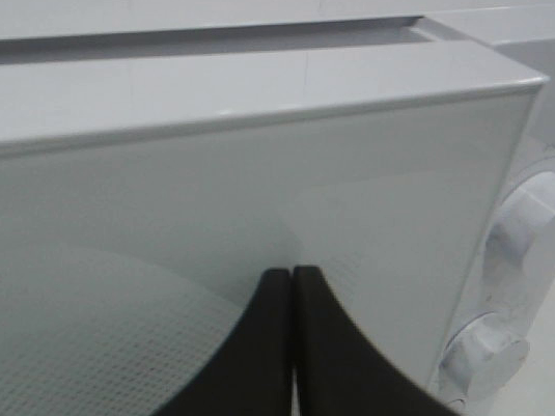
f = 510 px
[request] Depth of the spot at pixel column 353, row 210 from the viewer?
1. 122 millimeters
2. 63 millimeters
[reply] 1.
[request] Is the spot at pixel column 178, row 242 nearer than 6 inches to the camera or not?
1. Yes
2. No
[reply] 1.
